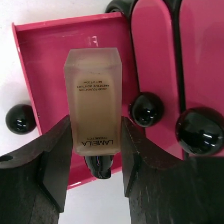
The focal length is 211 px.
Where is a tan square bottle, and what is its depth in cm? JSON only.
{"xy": [92, 98], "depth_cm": 12.1}
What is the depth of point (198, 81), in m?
0.134
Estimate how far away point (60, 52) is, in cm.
22.5
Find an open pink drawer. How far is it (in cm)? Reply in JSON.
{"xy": [49, 47], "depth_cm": 22.0}
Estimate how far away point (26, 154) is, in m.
0.079
